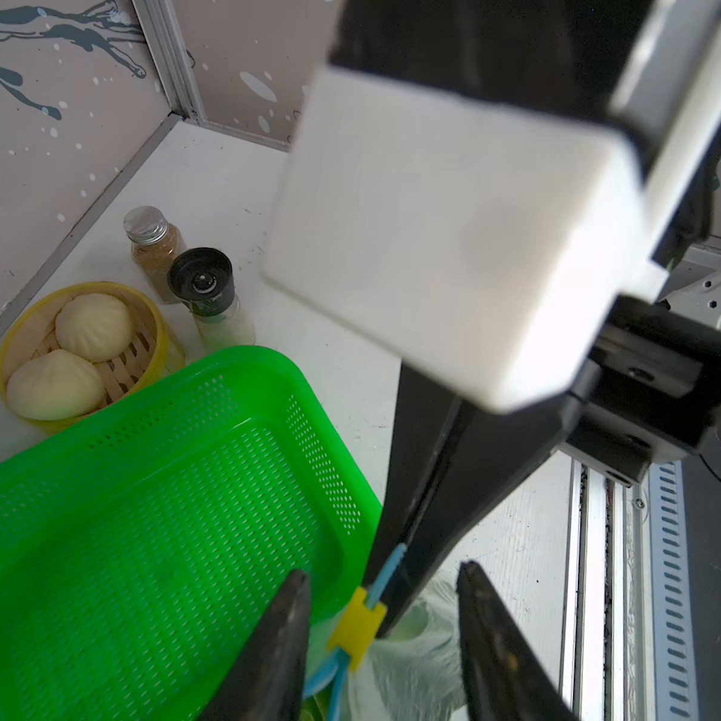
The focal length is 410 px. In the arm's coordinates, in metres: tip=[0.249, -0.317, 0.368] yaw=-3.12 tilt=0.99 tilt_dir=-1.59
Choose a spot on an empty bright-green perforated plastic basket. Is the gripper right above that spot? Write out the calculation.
Empty bright-green perforated plastic basket: at (155, 512)
Spot straight below the gripper: (376, 583)
Offset right in the picture ≈ -0.208 m
Offset up in the picture ≈ 0.073 m
Picture right, in the arm's axes = (cos(yaw), sin(yaw)) = (cos(-3.12), sin(-3.12)) = (-1.000, -0.022)
Picture up, in the arm's axes = (-sin(yaw), cos(yaw)) = (0.022, -1.000)
Move = offset right · picture right + offset up · picture up = -0.208 · (-1.000, -0.022) + 0.073 · (0.022, -1.000) = (0.210, -0.068) m
Target = tip + move = (0.249, -0.317) + (0.210, -0.068) = (0.459, -0.385) m
Length of the move = √(0.210² + (-0.068)²) = 0.221 m
Lined up (within 0.02 m)? 0.221 ≥ 0.02, so no
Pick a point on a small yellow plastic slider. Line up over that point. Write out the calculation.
Small yellow plastic slider: at (359, 626)
Spot straight below the gripper: (376, 583)
Offset right in the picture ≈ -0.004 m
Offset up in the picture ≈ -0.009 m
Picture right, in the arm's axes = (cos(yaw), sin(yaw)) = (cos(-3.12), sin(-3.12)) = (-1.000, -0.022)
Picture up, in the arm's axes = (-sin(yaw), cos(yaw)) = (0.022, -1.000)
Move = offset right · picture right + offset up · picture up = -0.004 · (-1.000, -0.022) + (-0.009) · (0.022, -1.000) = (0.004, 0.009) m
Target = tip + move = (0.249, -0.317) + (0.004, 0.009) = (0.253, -0.308) m
Length of the move = √(0.004² + 0.009²) = 0.010 m
Lined up to begin with (within 0.02 m)? 0.010 < 0.02, so yes
